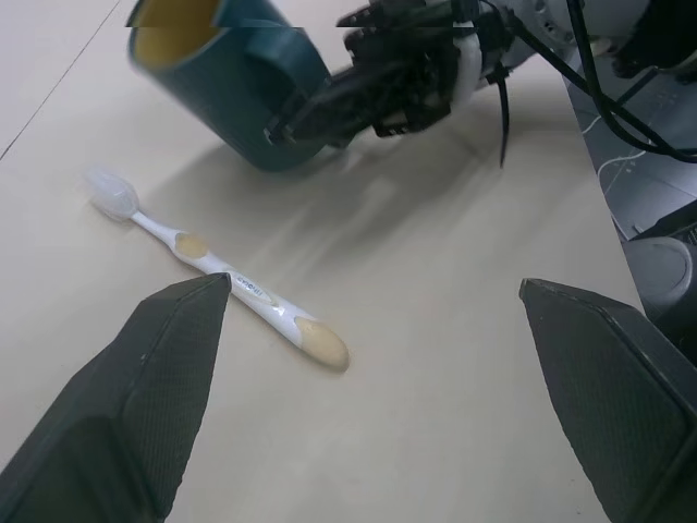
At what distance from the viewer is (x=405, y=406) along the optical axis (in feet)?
0.616

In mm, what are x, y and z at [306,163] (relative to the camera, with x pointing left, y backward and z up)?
(27, -280, 65)

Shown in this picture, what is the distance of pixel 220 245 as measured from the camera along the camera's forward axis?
0.245 m

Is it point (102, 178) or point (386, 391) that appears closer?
point (386, 391)

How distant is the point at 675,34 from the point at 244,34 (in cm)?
24.8

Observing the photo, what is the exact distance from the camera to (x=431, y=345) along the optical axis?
20.4 centimetres

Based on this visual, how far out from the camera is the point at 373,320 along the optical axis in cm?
21.4

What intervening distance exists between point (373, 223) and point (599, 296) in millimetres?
176

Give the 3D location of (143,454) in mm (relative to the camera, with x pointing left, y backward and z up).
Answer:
(30, -62, -28)

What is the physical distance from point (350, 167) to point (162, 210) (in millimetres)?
119

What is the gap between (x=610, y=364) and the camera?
2.80 inches

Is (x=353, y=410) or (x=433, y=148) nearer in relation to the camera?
(x=353, y=410)

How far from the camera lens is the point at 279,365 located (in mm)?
199

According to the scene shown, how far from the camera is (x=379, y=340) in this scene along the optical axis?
20.7cm

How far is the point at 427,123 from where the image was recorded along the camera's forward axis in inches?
9.75

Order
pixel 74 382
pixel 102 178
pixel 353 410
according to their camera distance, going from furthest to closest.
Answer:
pixel 102 178
pixel 353 410
pixel 74 382

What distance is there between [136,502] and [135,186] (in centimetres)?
24.7

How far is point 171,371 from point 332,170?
0.723 feet

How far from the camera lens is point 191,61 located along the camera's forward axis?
0.204 meters

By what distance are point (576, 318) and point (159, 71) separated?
8.64 inches

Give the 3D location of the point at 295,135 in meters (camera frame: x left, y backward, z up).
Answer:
(0.026, -0.216, 0.064)

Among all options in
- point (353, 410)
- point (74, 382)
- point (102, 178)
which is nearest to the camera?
point (74, 382)

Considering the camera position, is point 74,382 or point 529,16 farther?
point 529,16
